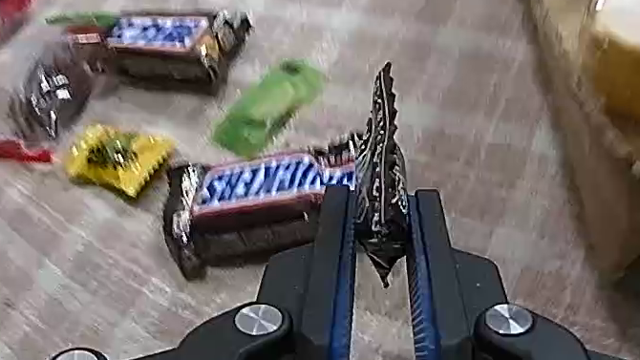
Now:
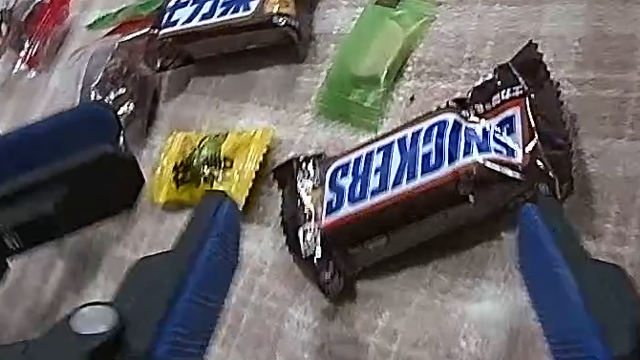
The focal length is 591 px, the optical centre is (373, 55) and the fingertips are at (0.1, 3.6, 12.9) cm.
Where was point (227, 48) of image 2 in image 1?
[158, 70]
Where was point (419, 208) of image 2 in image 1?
[268, 217]
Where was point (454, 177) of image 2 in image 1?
[298, 199]
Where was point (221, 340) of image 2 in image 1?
[90, 289]
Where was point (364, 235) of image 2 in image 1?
[222, 228]
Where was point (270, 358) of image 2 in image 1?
[126, 310]
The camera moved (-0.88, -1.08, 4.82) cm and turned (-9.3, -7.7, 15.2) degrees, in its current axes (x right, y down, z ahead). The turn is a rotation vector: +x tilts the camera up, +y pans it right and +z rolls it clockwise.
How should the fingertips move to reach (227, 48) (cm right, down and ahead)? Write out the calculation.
Match in image 1: (158, 70)
Lens distortion: too large to triangulate
Depth ~ 20.0 cm
Right of the camera = (x - centre x) * depth / focal length = (227 - 373) * 20.0 / 591 = -4.9 cm
Down from the camera = (y - centre y) * depth / focal length = (48 - 55) * 20.0 / 591 = -0.2 cm
Offset = (right, down, depth) - fingertips = (-4.9, -0.2, 20.0) - (0.1, 3.6, 12.9) = (-5.0, -3.8, 7.1) cm
Between the fingers? no
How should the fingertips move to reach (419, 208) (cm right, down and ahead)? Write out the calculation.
Match in image 1: (268, 217)
Lens distortion: small
Corrected for the turn = (268, 217) rotated by (9.3, 7.7, -15.2) degrees = (381, 128)
Disparity in y = 128 - 208 = -80 px
Pixels from centre = 128 - 55 = 73 px
Depth = (focal length * move down - pixels from centre * move ahead) / disparity = (591 * (-1.08) - 73 * 4.82) / (-80) = (-638.28 - 351.86) / (-80) = -990.14 / (-80) = 12.4 cm
Right of the camera = (x - centre x) * depth / focal length = (419 - 373) * 12.4 / 591 = 1.0 cm
Down from the camera = (y - centre y) * depth / focal length = (208 - 55) * 12.4 / 591 = 3.2 cm
Offset = (right, down, depth) - fingertips = (1.0, 3.2, 12.4) - (0.1, 3.6, 12.9) = (0.9, -0.4, -0.5) cm
Between the fingers? yes
